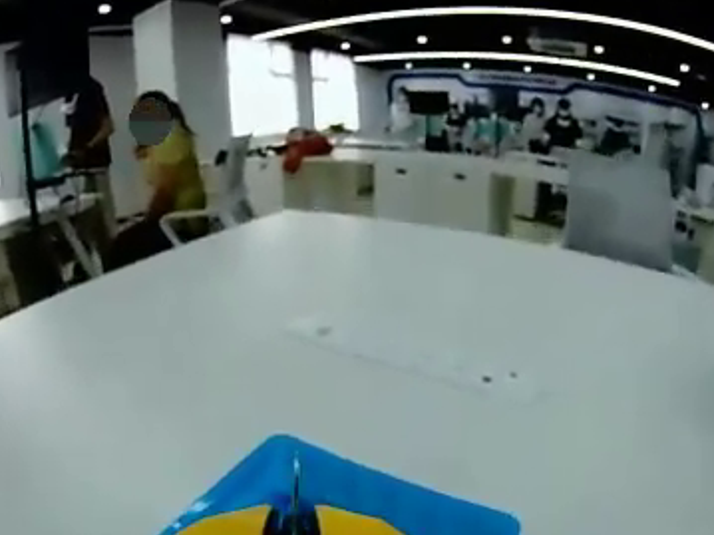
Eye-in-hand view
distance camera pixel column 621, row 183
126.1 centimetres

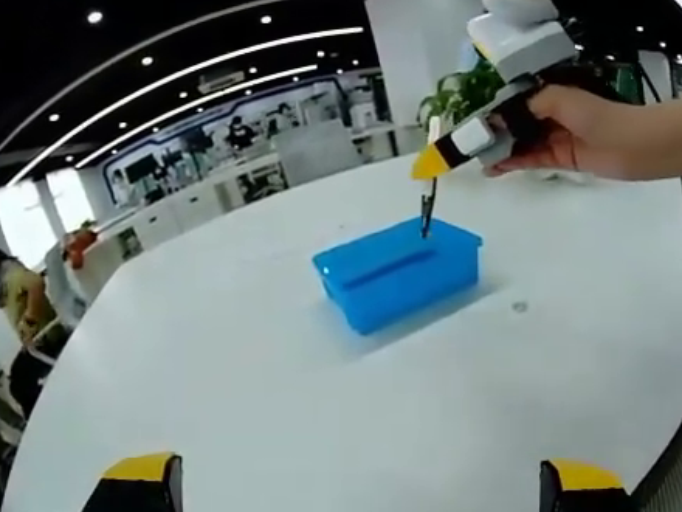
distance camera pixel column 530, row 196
56.1 centimetres

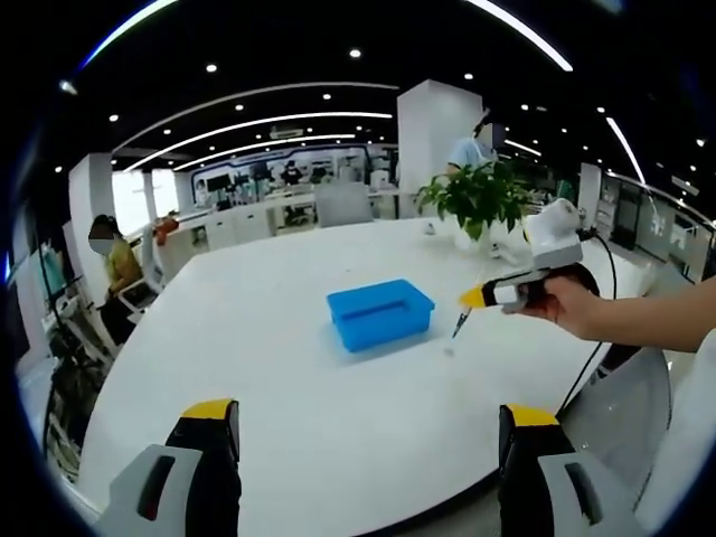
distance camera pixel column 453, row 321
43.9 centimetres

